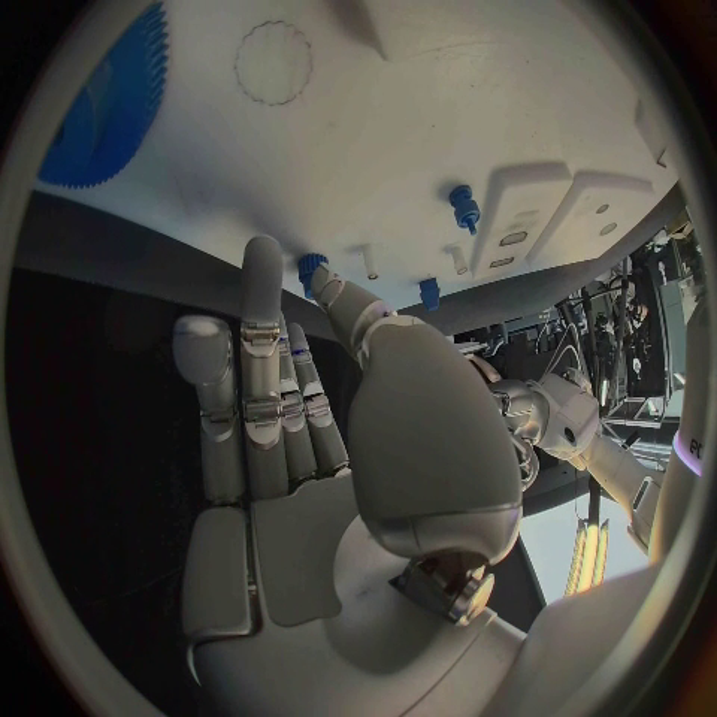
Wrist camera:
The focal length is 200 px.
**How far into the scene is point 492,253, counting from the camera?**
Roughly 13.6 cm.

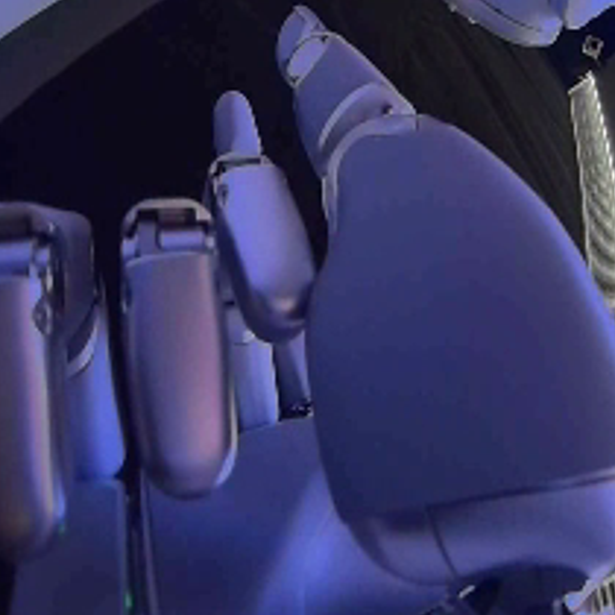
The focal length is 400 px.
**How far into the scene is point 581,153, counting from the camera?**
Roughly 205.6 cm.

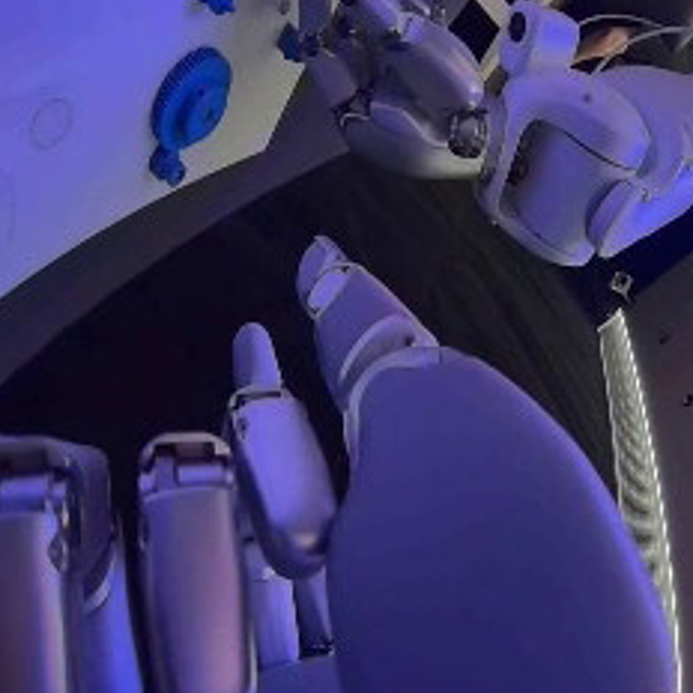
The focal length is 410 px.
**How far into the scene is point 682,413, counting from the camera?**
Roughly 164.2 cm.

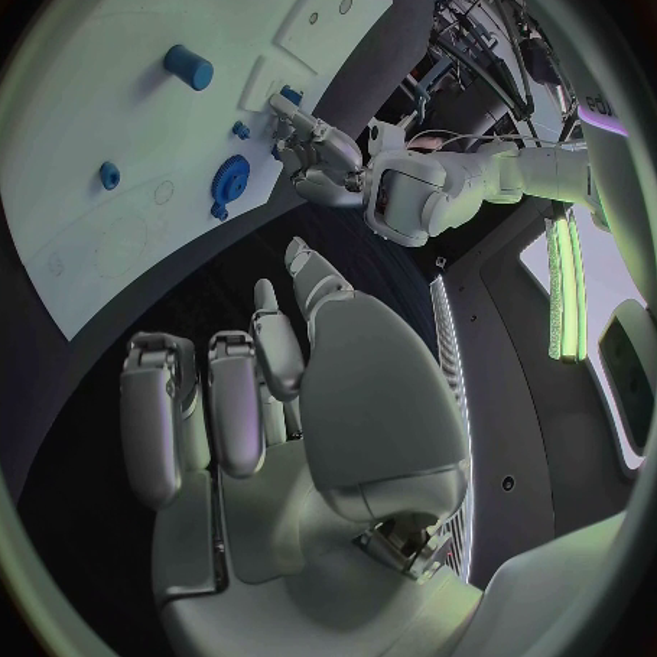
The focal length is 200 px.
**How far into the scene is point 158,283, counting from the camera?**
Roughly 21.3 cm.

